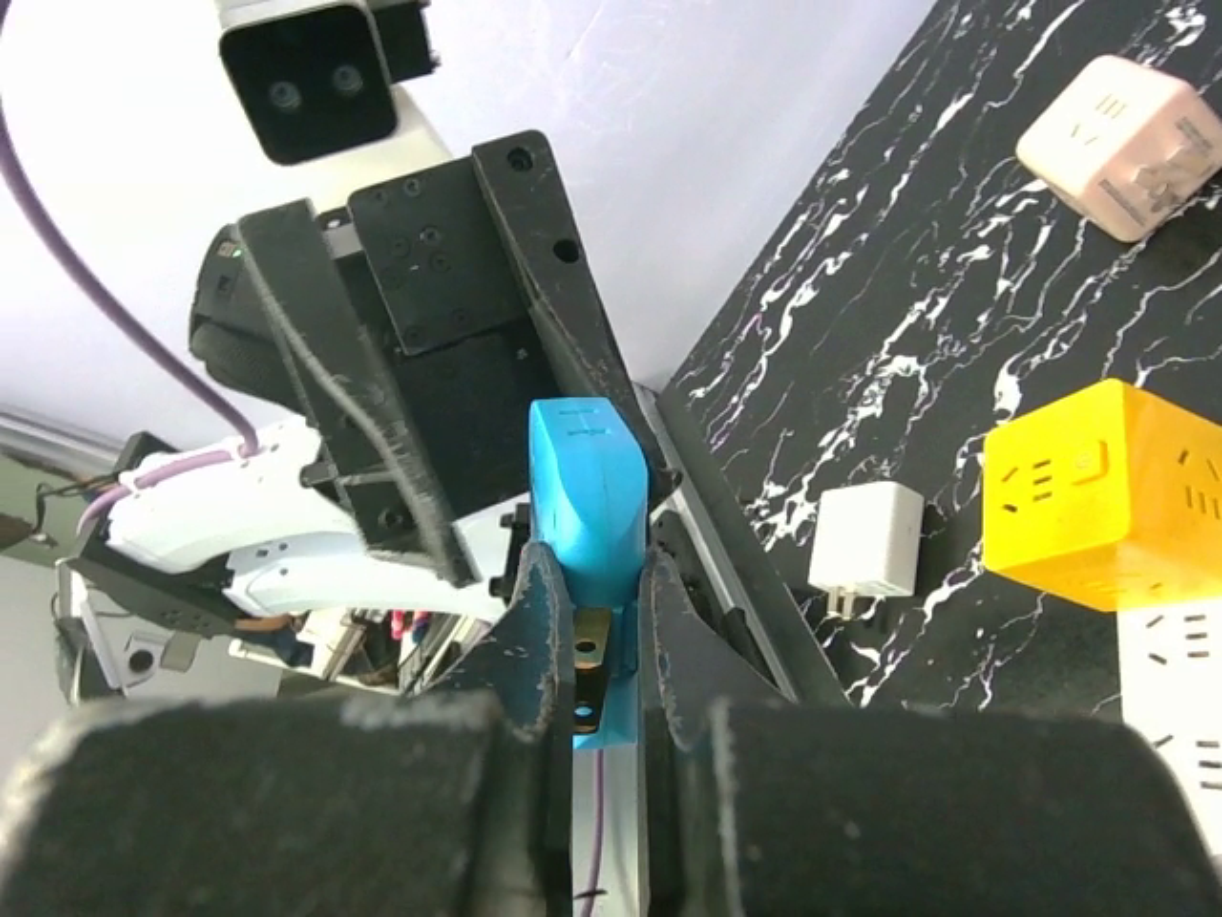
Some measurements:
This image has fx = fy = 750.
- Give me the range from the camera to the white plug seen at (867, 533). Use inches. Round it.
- around 16 inches
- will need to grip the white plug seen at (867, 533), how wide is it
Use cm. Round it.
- around 6 centimeters
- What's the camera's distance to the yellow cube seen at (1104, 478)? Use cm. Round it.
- around 24 centimeters
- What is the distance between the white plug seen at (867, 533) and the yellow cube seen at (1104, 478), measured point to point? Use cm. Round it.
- around 17 centimeters
